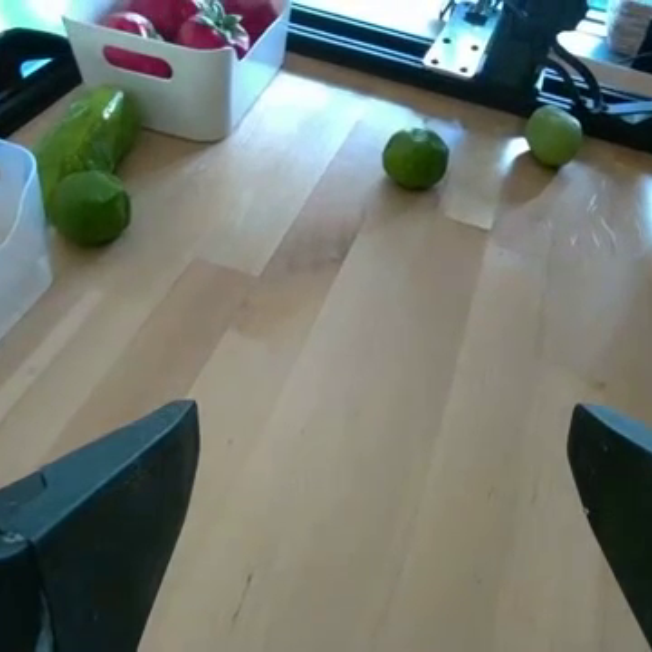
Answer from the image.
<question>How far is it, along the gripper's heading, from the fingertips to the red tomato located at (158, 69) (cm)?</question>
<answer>39.0 cm</answer>
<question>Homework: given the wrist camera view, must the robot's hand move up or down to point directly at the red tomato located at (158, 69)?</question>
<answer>Up</answer>
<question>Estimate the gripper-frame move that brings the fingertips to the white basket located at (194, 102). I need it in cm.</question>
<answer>12.0 cm left, 6.8 cm up, 40.1 cm forward</answer>
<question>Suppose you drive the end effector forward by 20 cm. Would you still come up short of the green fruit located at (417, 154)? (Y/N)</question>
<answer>Y</answer>
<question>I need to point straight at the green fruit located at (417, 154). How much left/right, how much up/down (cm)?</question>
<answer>5.5 cm right, 2.9 cm up</answer>
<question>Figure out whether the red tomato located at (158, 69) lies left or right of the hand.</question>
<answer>Left</answer>
